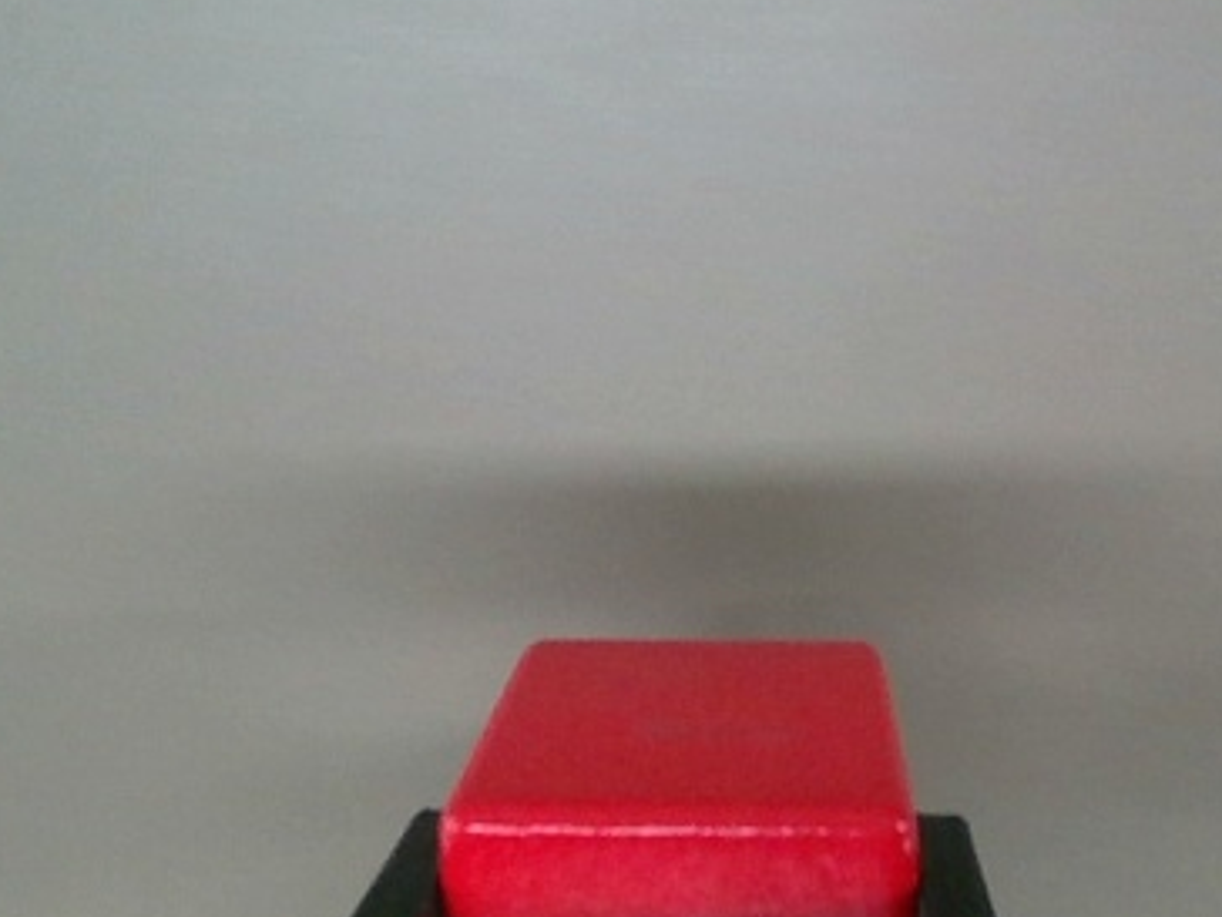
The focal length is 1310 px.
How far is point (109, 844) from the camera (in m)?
0.287
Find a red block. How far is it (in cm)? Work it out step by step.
Location: (679, 821)
Edges: (448, 911), (911, 911)
Apparent span = 911 - 448 = 463 px
True span ≈ 4.7 cm
Distance = focal length × true span / apparent span = 1310 × 4.7 / 463 = 13.3 cm
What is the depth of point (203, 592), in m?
0.281
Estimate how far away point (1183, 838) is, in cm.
30.4
